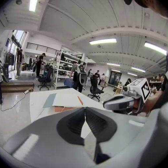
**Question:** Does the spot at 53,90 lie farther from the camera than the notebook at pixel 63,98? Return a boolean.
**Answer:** true

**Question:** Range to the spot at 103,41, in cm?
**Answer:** The depth of the spot at 103,41 is 153.9 centimeters.

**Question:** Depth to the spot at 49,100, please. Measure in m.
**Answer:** The range from the camera to the spot at 49,100 is 0.352 meters.

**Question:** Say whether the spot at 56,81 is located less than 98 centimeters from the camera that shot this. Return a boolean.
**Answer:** false

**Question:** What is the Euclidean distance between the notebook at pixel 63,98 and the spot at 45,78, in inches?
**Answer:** Taking depth into account, the notebook at pixel 63,98 and the spot at 45,78 are 85.6 inches apart.

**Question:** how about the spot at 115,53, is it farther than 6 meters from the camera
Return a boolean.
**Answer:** false

